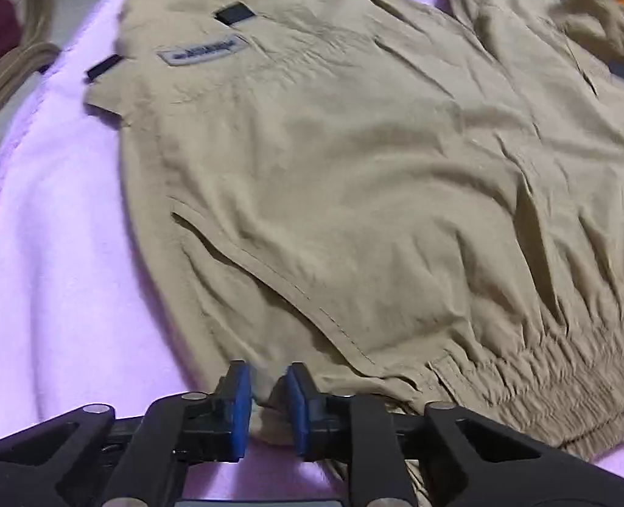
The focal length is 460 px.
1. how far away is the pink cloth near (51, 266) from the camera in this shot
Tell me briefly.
Estimated at 18.2 cm.
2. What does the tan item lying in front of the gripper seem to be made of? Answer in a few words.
Woven fabric, perhaps cotton
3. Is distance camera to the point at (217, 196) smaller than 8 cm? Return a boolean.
false
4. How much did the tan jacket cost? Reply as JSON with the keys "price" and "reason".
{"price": null, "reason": "The photo doesn't show what the jacket cost."}
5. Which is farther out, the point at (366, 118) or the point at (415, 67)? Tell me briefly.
The point at (415, 67) lies farther out.
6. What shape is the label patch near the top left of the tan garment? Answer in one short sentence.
The patch is a narrow rectangle.
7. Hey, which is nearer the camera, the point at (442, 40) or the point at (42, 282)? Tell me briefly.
The point at (42, 282) is closer.
